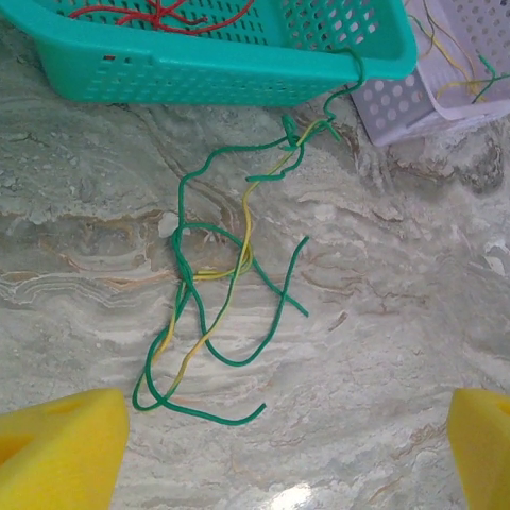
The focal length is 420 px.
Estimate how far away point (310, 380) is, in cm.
30.6
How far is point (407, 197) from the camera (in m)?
0.41
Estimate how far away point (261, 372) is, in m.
0.29
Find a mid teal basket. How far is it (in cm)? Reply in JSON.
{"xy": [270, 58], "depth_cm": 22.4}
